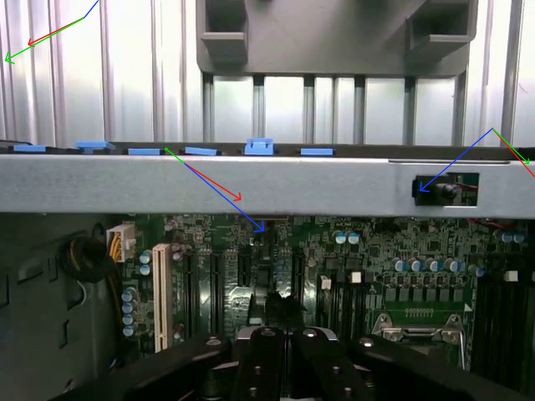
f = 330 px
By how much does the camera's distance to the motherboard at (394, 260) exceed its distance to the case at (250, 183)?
15.5 cm
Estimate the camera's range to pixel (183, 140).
26.3 cm
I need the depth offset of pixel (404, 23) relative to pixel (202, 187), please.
15.4 cm
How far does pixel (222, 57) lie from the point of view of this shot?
24.3 cm
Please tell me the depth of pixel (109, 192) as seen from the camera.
9.5 cm
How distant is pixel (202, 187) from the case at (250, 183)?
1.4 cm
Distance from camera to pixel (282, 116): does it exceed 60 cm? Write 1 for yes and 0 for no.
0
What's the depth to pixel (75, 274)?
18.7 cm
